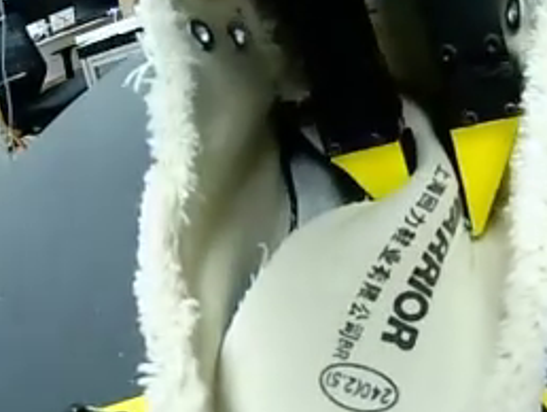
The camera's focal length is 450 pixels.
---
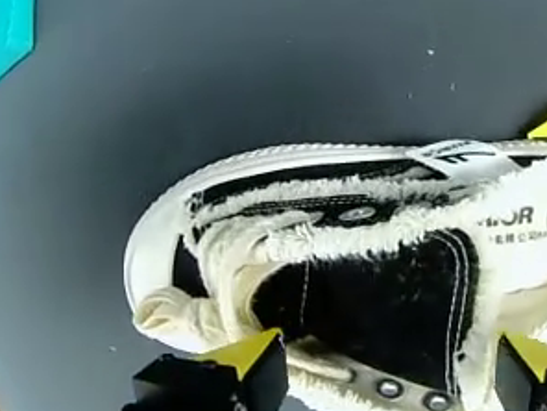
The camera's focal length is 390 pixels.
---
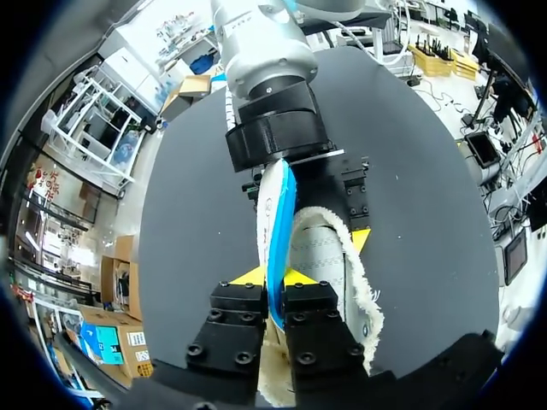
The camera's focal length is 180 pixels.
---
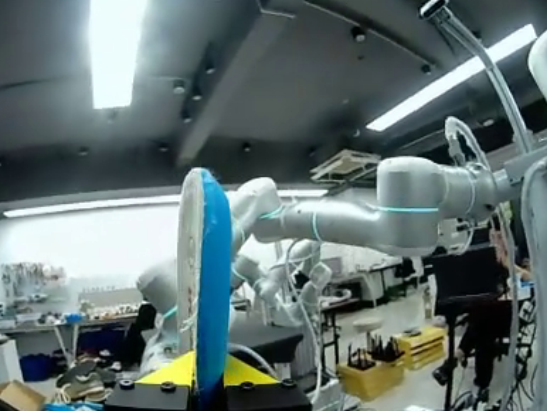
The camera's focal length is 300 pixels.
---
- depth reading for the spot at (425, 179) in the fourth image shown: 19.9 in.
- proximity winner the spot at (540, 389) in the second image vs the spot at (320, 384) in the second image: The spot at (540, 389) in the second image.
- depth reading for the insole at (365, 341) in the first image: 3.6 in.
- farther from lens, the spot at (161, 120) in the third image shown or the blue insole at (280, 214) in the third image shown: The spot at (161, 120) in the third image shown.
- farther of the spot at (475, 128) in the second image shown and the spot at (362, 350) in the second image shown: The spot at (475, 128) in the second image shown.
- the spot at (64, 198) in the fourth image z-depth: 143.8 in.
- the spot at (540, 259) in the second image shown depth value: 5.9 in.
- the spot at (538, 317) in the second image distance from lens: 5.2 in.
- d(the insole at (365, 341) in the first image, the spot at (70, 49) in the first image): 108.4 in.
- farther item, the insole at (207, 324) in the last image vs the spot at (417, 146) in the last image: The spot at (417, 146) in the last image.
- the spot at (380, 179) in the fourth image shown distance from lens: 21.4 in.
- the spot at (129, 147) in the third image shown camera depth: 87.0 in.
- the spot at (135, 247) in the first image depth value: 7.9 in.
